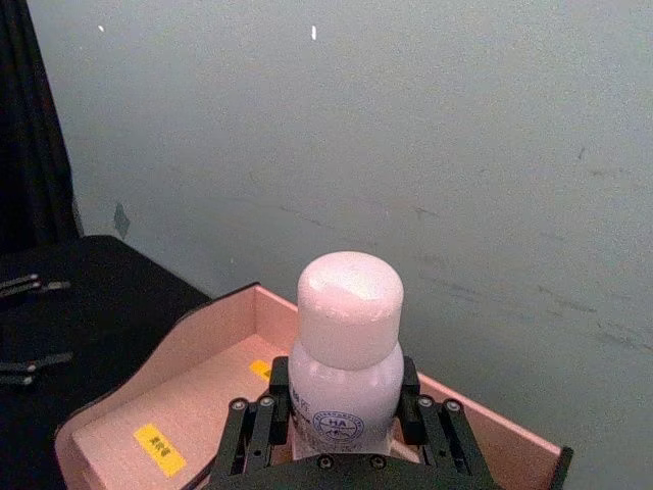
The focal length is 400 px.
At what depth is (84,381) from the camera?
1.452 feet

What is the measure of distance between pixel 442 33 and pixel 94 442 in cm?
38.5

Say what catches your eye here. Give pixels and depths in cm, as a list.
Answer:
- facial cleanser (345, 341): 11.9 cm

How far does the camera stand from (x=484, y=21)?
27.4 cm

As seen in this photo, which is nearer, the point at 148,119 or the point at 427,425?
the point at 427,425

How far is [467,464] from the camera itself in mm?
113

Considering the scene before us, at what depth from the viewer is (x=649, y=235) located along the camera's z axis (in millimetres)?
251

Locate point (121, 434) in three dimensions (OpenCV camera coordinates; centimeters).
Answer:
(-14.5, 13.6, 28.6)

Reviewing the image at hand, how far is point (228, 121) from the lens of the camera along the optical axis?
1.581 ft

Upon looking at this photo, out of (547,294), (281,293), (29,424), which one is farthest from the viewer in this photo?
(281,293)

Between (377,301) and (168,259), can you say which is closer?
(377,301)

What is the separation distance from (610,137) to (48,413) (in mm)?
535

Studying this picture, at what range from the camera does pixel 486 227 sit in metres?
0.317

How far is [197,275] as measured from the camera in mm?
640

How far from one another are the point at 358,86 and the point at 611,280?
0.247 m

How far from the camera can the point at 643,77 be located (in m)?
0.230

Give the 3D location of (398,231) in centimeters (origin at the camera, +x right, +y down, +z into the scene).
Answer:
(6.9, -1.3, 37.2)

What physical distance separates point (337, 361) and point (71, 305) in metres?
0.586
